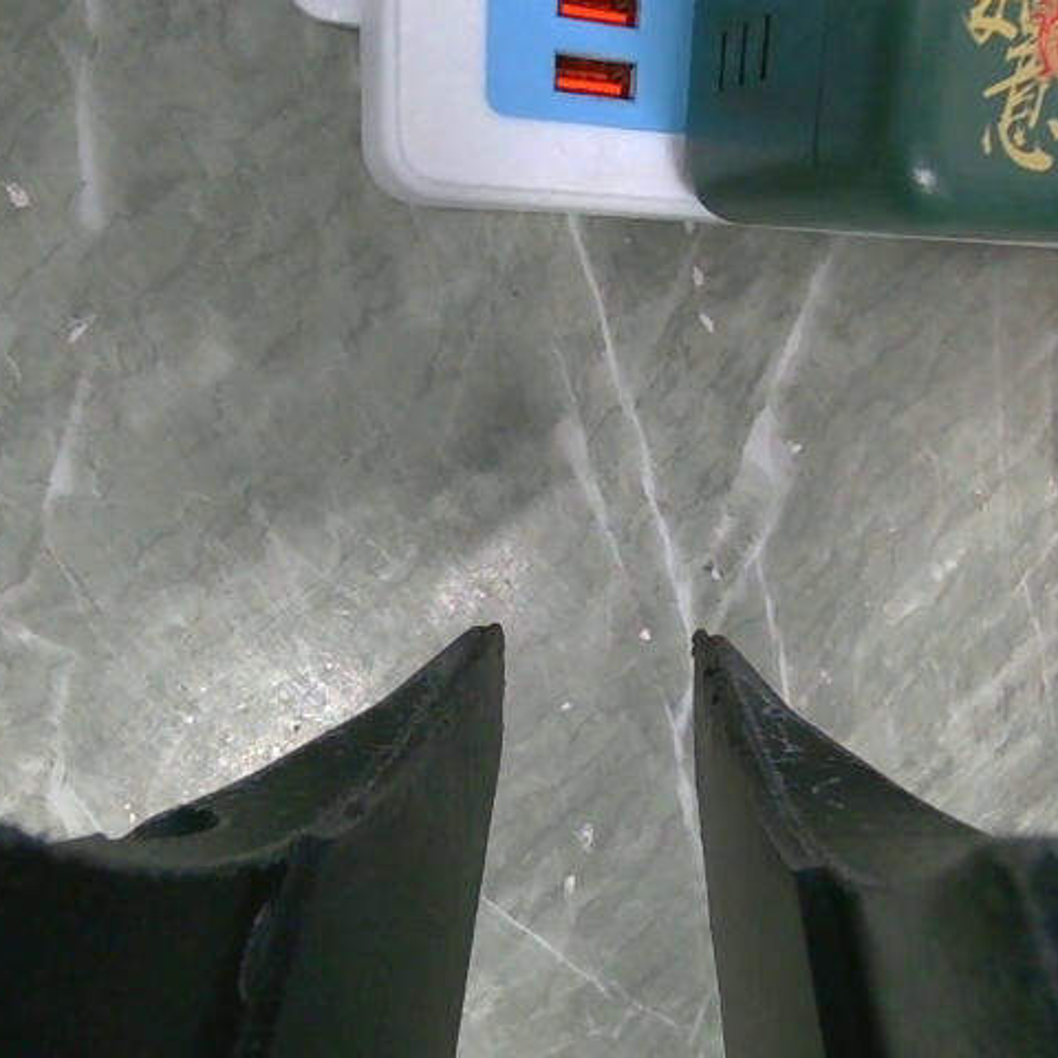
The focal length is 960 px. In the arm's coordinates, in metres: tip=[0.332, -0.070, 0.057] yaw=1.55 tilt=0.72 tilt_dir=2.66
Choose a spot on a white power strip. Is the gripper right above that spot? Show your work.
White power strip: pixel (455, 155)
Going straight down, the gripper lands at: (521, 563)
Error right in the image ≈ -0.018 m
Error up in the image ≈ 0.073 m
Image right, in the arm's axes = (cos(yaw), sin(yaw)) = (cos(1.55), sin(1.55)) = (0.021, 1.000)
Image up, in the arm's axes = (-sin(yaw), cos(yaw)) = (-1.000, 0.021)
Move = error right × image right + error up × image up = -0.018 × (0.021, 1.000) + 0.073 × (-1.000, 0.021) = (-0.073, -0.016) m
Goal = tip + move = (0.332, -0.070) + (-0.073, -0.016) = (0.259, -0.086) m
Distance to move = √((-0.073)² + (-0.016)²) = 0.075 m
Lined up (within 0.02 m)? 0.075 ≥ 0.02, so no
